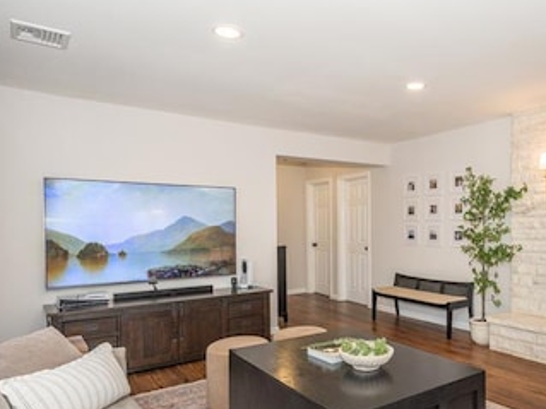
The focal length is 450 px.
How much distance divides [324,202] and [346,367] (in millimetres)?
5819

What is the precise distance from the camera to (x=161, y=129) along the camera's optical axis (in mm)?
4893

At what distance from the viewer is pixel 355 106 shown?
437 centimetres

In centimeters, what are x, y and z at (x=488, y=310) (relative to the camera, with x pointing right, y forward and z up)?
(252, 475, -124)

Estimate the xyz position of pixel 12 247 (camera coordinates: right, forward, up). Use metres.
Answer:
(-2.11, 4.35, -0.39)

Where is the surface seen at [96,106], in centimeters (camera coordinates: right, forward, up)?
(-153, 466, 87)

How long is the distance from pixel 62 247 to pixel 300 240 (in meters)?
4.56

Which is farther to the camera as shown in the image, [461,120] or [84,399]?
[461,120]

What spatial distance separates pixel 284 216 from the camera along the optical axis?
8.21 metres

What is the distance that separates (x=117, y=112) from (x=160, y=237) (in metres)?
1.24

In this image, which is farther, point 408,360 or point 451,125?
point 451,125

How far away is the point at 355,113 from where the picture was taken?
15.2 ft

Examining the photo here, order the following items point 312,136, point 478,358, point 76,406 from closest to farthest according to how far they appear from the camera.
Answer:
point 76,406
point 478,358
point 312,136

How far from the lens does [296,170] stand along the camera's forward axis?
832 centimetres

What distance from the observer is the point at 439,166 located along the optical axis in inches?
216

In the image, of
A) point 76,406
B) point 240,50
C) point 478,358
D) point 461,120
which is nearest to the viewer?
point 76,406

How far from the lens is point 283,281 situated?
5.77 metres

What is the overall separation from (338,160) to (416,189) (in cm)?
114

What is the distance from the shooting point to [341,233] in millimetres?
7487

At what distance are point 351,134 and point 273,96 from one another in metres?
1.91

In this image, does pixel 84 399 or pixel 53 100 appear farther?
pixel 53 100

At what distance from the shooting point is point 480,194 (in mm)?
4641

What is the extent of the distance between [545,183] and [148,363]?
4.14 meters
